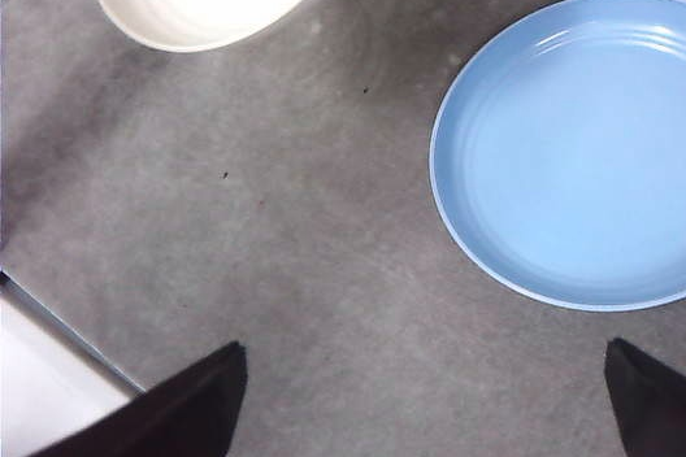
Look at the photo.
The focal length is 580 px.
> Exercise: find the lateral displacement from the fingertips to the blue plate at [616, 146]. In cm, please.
I'd say 11.2 cm to the right.
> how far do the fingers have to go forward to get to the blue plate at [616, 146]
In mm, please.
234 mm forward.
